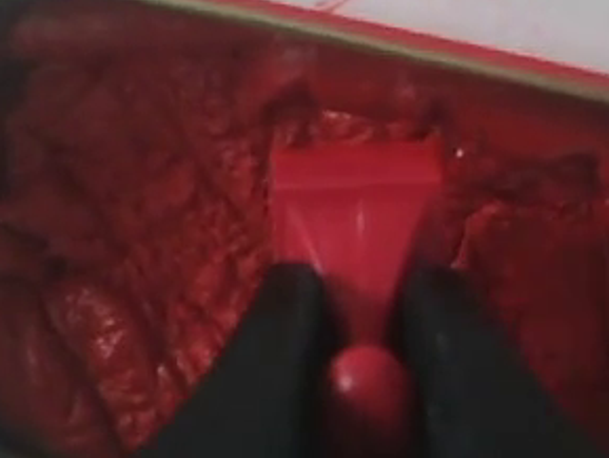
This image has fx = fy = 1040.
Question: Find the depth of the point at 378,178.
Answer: 12 cm

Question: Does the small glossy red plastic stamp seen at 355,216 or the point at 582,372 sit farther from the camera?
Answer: the point at 582,372

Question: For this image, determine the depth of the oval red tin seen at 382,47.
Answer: 15 cm

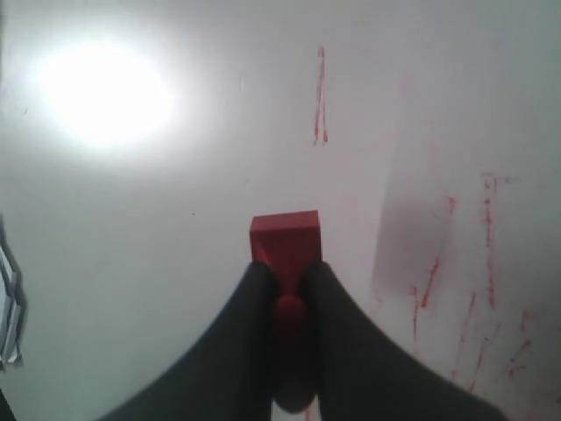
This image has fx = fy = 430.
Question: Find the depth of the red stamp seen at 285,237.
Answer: 12 cm

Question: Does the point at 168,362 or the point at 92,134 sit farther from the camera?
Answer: the point at 92,134

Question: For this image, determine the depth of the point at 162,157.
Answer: 26 cm

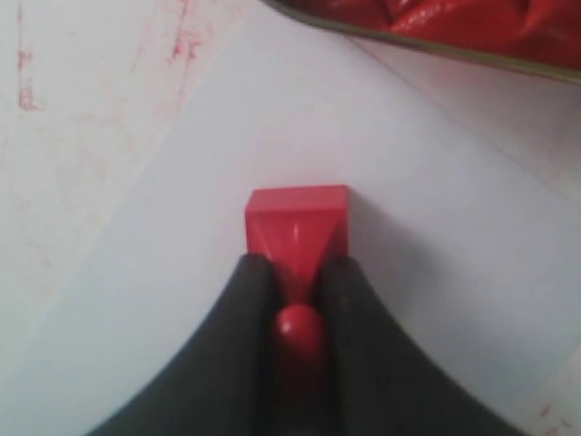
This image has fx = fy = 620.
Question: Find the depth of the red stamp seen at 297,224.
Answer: 12 cm

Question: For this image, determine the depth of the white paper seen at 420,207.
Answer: 13 cm

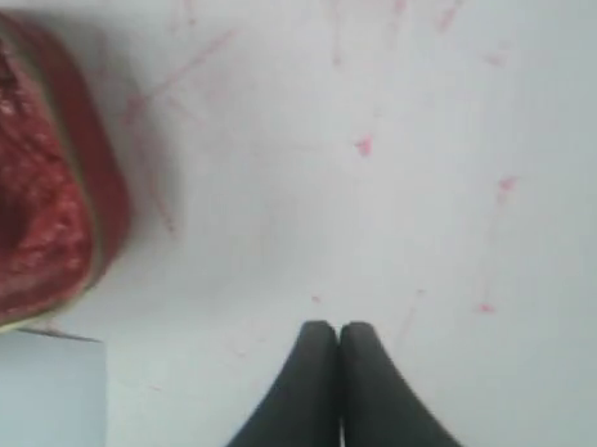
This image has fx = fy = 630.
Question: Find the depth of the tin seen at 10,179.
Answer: 18 cm

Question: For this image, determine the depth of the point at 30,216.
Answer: 18 cm

